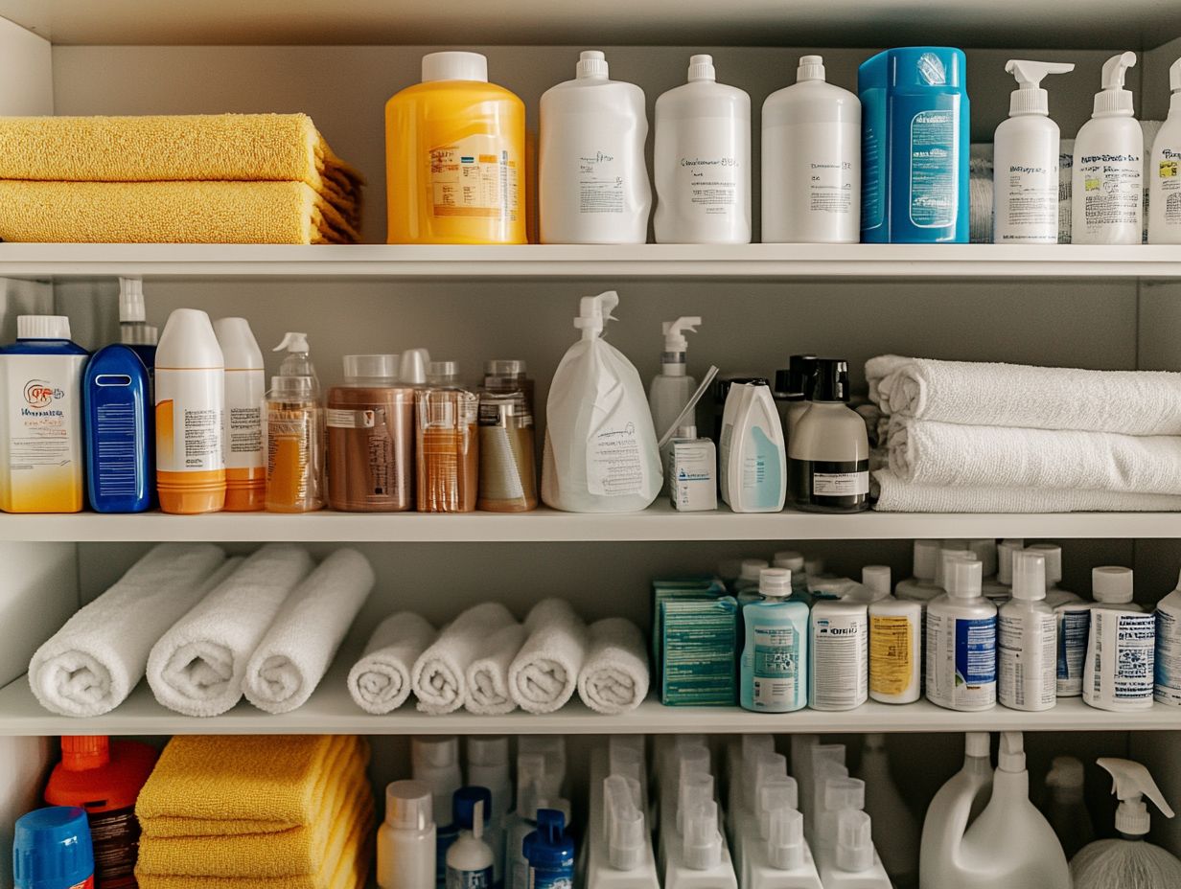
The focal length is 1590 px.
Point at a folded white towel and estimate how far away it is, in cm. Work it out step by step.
Location: (121, 630)
Opposite edges: (42, 706), (210, 543)
Size in pixels = √((210 - 42)² + (706 - 543)²) = 234 px
Real size ≈ 27.4 cm
Depth = focal length × real size / size in pixels = 1590 × 27.4 / 234 = 186.2 cm
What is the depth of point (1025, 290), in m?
2.10
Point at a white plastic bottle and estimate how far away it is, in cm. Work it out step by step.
Location: (591, 161)
Opposite edges: (591, 50), (594, 243)
Size in pixels = √((594 - 591)² + (243 - 50)²) = 193 px
Real size ≈ 22.0 cm
Depth = focal length × real size / size in pixels = 1590 × 22.0 / 193 = 181.2 cm
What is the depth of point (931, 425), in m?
1.85
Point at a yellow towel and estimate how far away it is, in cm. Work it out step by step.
Location: (243, 782)
Opposite edges: (136, 803), (367, 758)
Size in pixels = √((367 - 136)² + (803 - 758)²) = 235 px
Real size ≈ 27.7 cm
Depth = focal length × real size / size in pixels = 1590 × 27.7 / 235 = 187.4 cm
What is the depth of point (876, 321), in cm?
210.2
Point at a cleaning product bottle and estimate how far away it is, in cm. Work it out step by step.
Location: (598, 425)
Opposite edges: (593, 298), (602, 511)
Size in pixels = √((602 - 593)² + (511 - 298)²) = 213 px
Real size ≈ 24.9 cm
Depth = focal length × real size / size in pixels = 1590 × 24.9 / 213 = 185.9 cm
